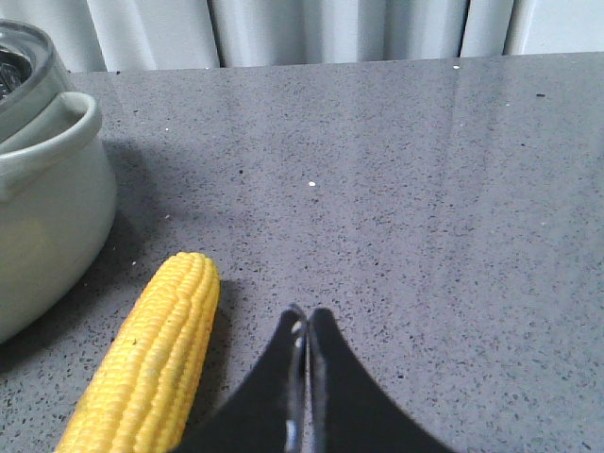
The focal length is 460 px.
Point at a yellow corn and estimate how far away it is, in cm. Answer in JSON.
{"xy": [133, 410], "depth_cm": 19.7}
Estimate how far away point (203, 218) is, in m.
0.366
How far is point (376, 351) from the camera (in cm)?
26.5
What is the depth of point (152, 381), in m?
0.208
